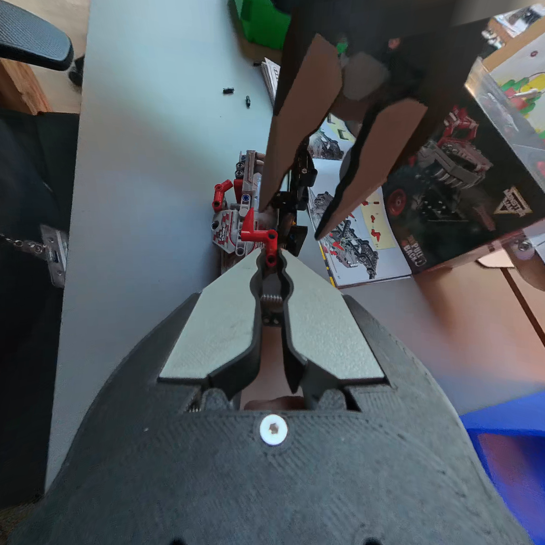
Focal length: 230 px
Input: For this image, determine the depth of the red connector seen at x=266, y=239.
Output: About 14.6 centimetres
Input: How far is the red connector seen at x=266, y=239 located from the spot at pixel x=163, y=310?
Output: About 11.4 centimetres
Input: Which one is farther, camera-wise: the spot at pixel x=77, y=85 or the spot at pixel x=321, y=379?
Output: The spot at pixel x=77, y=85
Input: Give me the depth of the spot at pixel x=421, y=179.
Output: About 28.1 centimetres
Input: Which sits further from the lens, the spot at pixel x=167, y=191 or the spot at pixel x=163, y=310?
Output: The spot at pixel x=167, y=191
